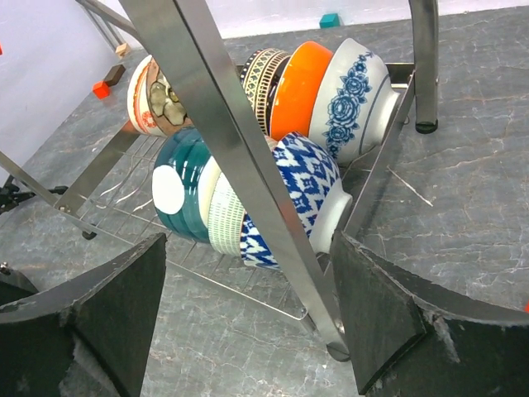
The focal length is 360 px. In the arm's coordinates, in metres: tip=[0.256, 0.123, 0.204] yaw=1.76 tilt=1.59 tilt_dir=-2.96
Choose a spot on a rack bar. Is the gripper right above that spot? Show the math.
Rack bar: pixel (179, 37)
Where the gripper would land: (337, 365)
Error right in the image ≈ 0.016 m, ignoring height (the point only appears left of the landing spot because of the viewpoint)
Error up in the image ≈ 0.003 m
Image right, in the arm's axes = (cos(yaw), sin(yaw)) = (cos(1.76), sin(1.76)) = (-0.188, 0.982)
Image up, in the arm's axes = (-sin(yaw), cos(yaw)) = (-0.982, -0.188)
Move = error right × image right + error up × image up = 0.016 × (-0.188, 0.982) + 0.003 × (-0.982, -0.188) = (-0.006, 0.015) m
Target = tip + move = (0.256, 0.123) + (-0.006, 0.015) = (0.250, 0.138) m
Length of the move = √((-0.006)² + 0.015²) = 0.016 m
Lined up (within 0.02 m)? 0.016 < 0.02, so yes
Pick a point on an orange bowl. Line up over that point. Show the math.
Orange bowl: pixel (303, 74)
Where the gripper would land: (337, 365)
Error right in the image ≈ 0.029 m, ignoring height (the point only appears left of the landing spot because of the viewpoint)
Error up in the image ≈ 0.195 m
Image right, in the arm's axes = (cos(yaw), sin(yaw)) = (cos(1.76), sin(1.76)) = (-0.188, 0.982)
Image up, in the arm's axes = (-sin(yaw), cos(yaw)) = (-0.982, -0.188)
Move = error right × image right + error up × image up = 0.029 × (-0.188, 0.982) + 0.195 × (-0.982, -0.188) = (-0.197, -0.008) m
Target = tip + move = (0.256, 0.123) + (-0.197, -0.008) = (0.059, 0.115) m
Length of the move = √((-0.197)² + (-0.008)²) = 0.197 m
Already lined up (within 0.02 m)? 0.197 ≥ 0.02, so no
